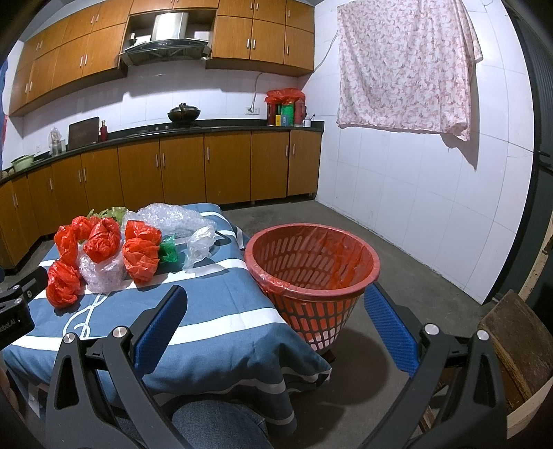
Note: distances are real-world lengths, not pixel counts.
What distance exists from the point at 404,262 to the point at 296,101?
1956 mm

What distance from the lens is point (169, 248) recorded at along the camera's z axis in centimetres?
34.4

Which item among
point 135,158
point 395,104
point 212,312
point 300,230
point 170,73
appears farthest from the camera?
point 170,73

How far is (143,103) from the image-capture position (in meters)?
1.615

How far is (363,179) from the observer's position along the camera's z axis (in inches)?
64.92

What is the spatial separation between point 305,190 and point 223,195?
858mm

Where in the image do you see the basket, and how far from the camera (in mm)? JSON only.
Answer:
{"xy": [312, 272], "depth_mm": 587}

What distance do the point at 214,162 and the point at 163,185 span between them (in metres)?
0.488

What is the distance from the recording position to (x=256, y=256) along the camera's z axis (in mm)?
446

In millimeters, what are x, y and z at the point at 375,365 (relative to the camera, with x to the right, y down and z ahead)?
(357, 510, 589)

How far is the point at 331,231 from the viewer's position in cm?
53.7

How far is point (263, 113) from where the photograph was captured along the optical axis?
2.226 metres

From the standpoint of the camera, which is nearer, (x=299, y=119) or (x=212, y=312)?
(x=212, y=312)

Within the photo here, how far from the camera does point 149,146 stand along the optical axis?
55.48 inches

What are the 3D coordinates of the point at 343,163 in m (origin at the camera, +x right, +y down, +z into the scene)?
(0.608, -0.566, 1.829)

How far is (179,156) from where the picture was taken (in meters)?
1.560

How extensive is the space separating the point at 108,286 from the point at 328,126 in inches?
83.64

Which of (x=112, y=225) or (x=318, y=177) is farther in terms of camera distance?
(x=318, y=177)
